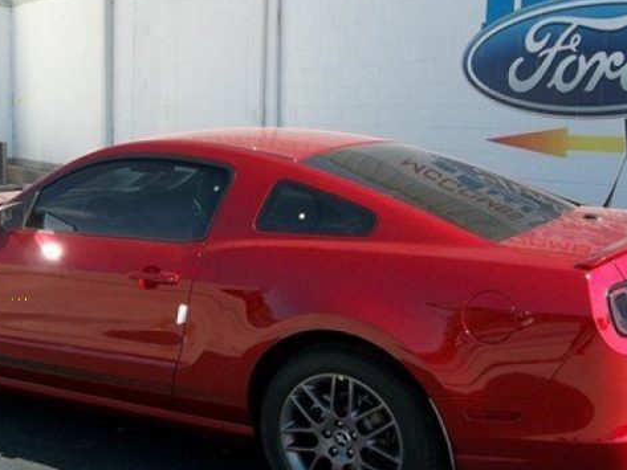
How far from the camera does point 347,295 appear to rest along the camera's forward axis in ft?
10.7

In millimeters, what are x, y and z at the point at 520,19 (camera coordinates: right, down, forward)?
(1774, -1857, 7497)

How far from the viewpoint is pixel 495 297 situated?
305 cm

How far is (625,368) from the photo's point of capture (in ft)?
9.66

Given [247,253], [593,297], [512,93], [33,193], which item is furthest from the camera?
[512,93]

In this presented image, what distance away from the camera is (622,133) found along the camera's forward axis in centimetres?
689

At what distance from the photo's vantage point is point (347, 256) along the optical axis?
3.33 m

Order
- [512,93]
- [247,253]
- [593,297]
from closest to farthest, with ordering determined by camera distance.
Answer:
1. [593,297]
2. [247,253]
3. [512,93]

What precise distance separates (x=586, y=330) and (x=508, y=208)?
86cm

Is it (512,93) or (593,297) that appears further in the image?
(512,93)

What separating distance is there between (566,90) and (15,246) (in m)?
4.85

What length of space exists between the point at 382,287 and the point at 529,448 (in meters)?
0.76

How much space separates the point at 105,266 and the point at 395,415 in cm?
146

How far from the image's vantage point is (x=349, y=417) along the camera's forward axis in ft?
10.9

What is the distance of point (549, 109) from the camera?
24.1 ft

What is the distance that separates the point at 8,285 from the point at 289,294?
155cm

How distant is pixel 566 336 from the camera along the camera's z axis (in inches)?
116

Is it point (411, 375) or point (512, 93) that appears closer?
point (411, 375)

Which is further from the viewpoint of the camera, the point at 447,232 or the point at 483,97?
the point at 483,97

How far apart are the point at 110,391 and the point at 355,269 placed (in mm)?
1359

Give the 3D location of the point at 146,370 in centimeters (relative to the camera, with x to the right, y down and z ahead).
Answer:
(-73, 59, 372)

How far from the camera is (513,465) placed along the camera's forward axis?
10.2 feet

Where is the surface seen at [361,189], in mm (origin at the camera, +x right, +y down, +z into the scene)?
(192, -182, 3507)
